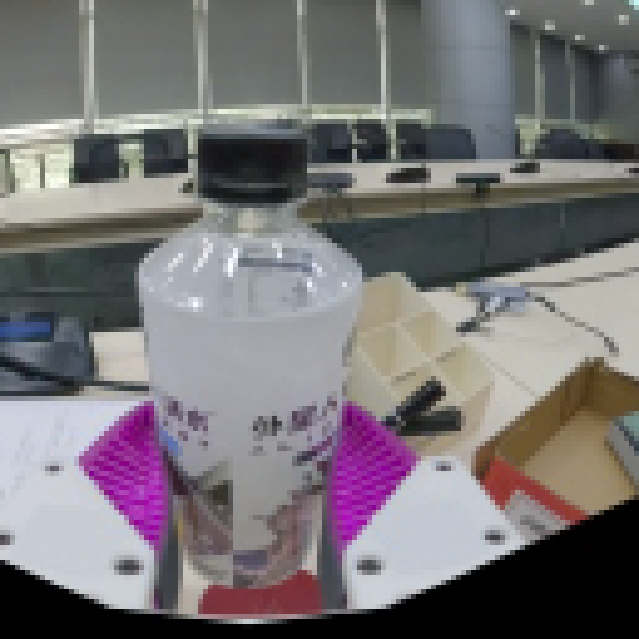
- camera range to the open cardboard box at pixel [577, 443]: 0.38 meters
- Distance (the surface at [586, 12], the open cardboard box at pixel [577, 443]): 7.50 meters
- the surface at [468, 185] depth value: 1.86 meters
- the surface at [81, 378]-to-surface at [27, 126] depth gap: 3.15 meters
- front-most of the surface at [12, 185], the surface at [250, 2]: the surface at [12, 185]
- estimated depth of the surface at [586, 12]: 4.49 meters
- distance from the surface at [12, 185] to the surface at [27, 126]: 0.70 meters
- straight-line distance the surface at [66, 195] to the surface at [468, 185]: 1.98 meters
